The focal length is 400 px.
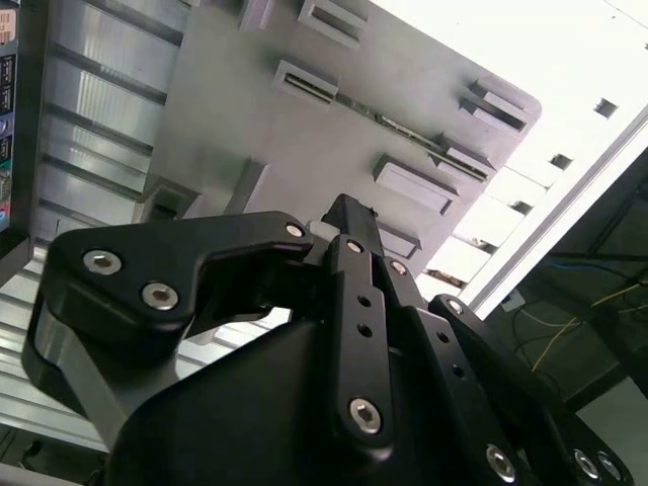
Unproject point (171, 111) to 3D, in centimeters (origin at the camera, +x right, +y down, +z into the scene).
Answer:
(-9.8, -8.3, 26.0)

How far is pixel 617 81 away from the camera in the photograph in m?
0.24

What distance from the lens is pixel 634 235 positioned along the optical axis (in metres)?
1.15

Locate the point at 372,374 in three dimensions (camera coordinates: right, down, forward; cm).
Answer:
(0.9, 2.5, 7.4)

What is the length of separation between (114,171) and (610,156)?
1.145 feet

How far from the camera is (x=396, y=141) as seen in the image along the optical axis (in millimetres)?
262

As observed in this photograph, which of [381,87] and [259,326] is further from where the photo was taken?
[259,326]

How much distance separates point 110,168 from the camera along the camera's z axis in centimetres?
28.9

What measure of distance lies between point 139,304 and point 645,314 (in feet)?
5.59

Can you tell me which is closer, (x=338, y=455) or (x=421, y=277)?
(x=338, y=455)

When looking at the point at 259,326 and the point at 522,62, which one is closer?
the point at 522,62

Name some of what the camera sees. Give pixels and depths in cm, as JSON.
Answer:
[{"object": "ram", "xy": [395, 122], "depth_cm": 25.6}]

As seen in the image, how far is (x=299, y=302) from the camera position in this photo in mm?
120

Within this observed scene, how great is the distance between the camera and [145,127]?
27.2 centimetres

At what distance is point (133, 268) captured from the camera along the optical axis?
0.08 m

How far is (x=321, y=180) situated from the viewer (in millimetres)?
279

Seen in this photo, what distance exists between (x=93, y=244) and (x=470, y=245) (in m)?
0.28

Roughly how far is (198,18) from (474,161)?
0.603 ft
